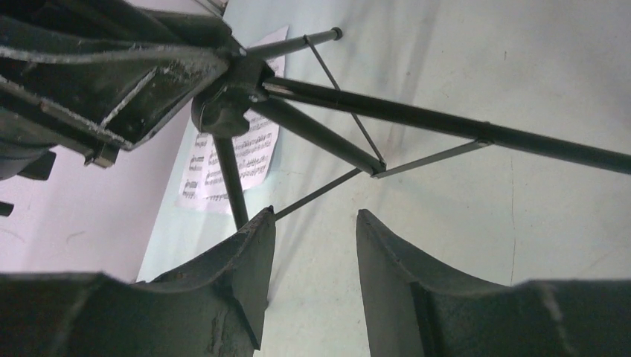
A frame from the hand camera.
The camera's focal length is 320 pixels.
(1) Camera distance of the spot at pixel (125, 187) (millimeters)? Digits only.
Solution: 712
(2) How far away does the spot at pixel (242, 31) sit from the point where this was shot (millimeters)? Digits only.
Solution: 676
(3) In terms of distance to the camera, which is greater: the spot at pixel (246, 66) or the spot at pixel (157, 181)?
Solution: spot at pixel (157, 181)
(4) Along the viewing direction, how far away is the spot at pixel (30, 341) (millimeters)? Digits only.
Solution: 30
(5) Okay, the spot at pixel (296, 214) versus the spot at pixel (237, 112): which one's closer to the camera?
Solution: spot at pixel (237, 112)
